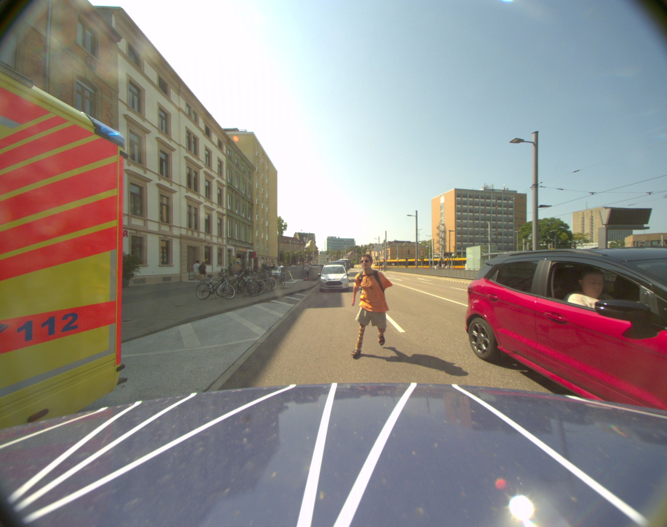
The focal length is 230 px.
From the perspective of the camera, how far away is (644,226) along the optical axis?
970 cm

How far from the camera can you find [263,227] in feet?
140

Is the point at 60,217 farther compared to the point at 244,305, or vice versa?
the point at 244,305

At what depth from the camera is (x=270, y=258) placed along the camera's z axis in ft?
154

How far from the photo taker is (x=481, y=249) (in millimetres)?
36164

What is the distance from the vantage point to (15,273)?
1454mm

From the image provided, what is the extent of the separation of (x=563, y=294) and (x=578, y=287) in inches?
5.8

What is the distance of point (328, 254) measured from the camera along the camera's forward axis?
2456 inches

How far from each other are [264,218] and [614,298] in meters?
44.9

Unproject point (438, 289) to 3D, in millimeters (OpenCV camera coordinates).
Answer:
(6344, 1462, 14389)

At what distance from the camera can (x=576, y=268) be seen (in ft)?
7.88

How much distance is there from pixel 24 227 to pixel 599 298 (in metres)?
4.71

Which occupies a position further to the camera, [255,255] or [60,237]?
[255,255]

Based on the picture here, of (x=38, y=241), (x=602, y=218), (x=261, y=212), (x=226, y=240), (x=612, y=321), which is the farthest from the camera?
(x=261, y=212)

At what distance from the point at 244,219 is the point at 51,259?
114ft

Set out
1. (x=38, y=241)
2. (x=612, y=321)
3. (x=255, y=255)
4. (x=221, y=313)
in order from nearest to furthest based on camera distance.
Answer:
(x=38, y=241), (x=612, y=321), (x=221, y=313), (x=255, y=255)

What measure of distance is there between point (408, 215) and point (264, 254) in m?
25.6

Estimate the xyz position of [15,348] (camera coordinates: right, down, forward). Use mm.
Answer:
(-1992, 512, 1462)

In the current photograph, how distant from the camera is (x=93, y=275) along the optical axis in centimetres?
188

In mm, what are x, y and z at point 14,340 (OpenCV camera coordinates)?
(-1991, 459, 1454)

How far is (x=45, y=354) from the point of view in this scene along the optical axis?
1.59m

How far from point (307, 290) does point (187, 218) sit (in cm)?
1402

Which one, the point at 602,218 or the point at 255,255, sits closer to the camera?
the point at 602,218
